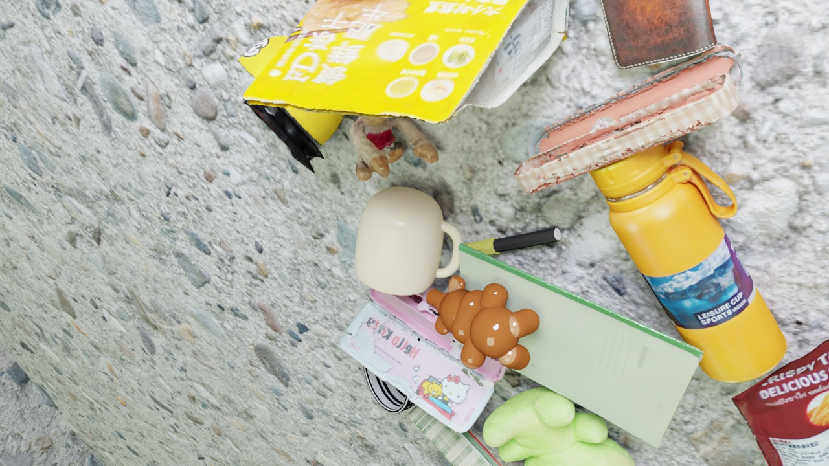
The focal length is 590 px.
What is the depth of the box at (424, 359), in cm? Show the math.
Endpoints: (354, 318), (484, 408)
Real size ≈ 19.4 cm
Apparent size = sqrt((484 - 354)^2 + (408 - 318)^2) = 158 px
Depth = focal length * real size / apparent size = 590 * 19.4 / 158 = 72.4 cm
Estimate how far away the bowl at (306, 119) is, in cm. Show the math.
Endpoints: (256, 43), (338, 127)
Real size ≈ 11.9 cm
Apparent size = sqrt((338 - 256)^2 + (127 - 43)^2) = 117 px
Depth = focal length * real size / apparent size = 590 * 11.9 / 117 = 60.0 cm
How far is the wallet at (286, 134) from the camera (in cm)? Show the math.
Endpoints: (251, 105), (314, 172)
Real size ≈ 10.1 cm
Apparent size = sqrt((314 - 251)^2 + (172 - 105)^2) = 92 px
Depth = focal length * real size / apparent size = 590 * 10.1 / 92 = 64.8 cm
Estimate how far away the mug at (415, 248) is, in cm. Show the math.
Endpoints: (405, 186), (405, 296)
Real size ≈ 12.1 cm
Apparent size = 296 - 186 = 110 px
Depth = focal length * real size / apparent size = 590 * 12.1 / 110 = 64.9 cm
